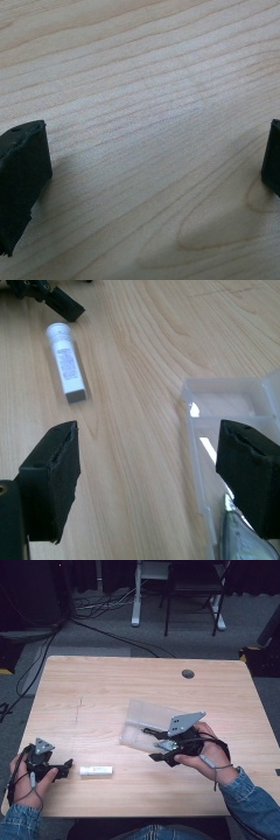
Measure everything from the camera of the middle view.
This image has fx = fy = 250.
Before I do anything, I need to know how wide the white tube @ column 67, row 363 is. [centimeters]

I'd estimate 2.0 centimeters.

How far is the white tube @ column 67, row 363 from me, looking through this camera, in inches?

Somewhere near 9.5 inches.

